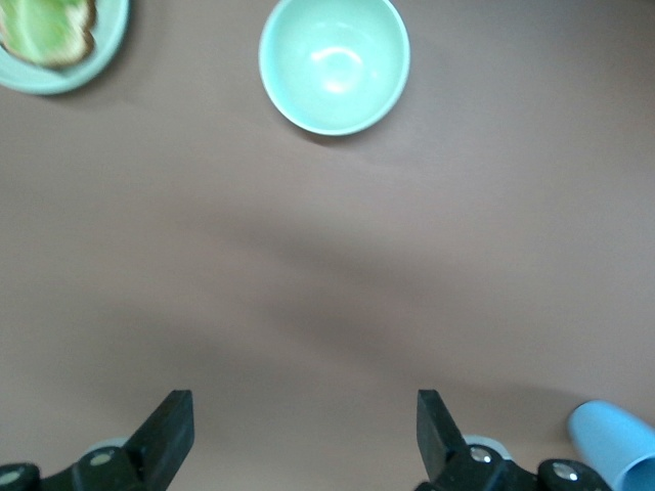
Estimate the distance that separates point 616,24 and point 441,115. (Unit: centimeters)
Around 18.6 centimeters, point to point.

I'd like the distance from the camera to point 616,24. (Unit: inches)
Roughly 15.3 inches.

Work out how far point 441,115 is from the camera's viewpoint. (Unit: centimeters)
It's about 41.3 centimeters away.

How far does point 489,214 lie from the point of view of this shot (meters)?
Maybe 0.429 meters.

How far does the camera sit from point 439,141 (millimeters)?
Estimated at 418 millimeters.

